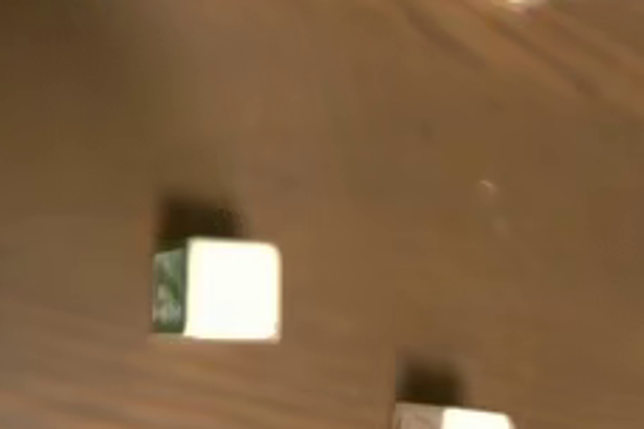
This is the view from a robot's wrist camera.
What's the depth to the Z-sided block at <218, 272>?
28.2 centimetres

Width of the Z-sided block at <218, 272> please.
4.0 centimetres

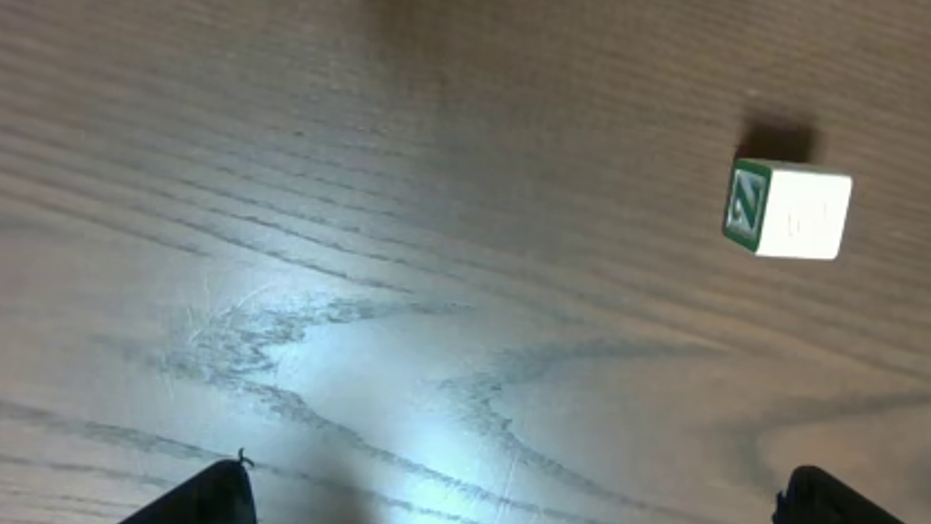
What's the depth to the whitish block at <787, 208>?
24.0 centimetres

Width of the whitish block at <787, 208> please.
3.9 centimetres

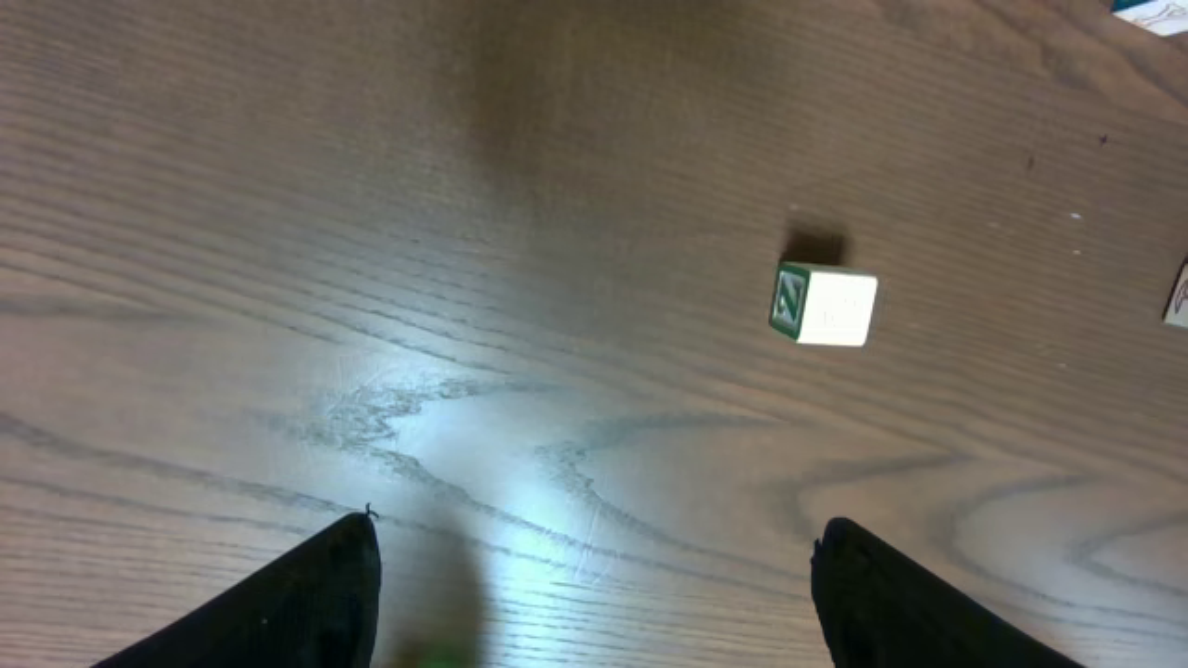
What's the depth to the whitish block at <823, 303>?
24.0 centimetres

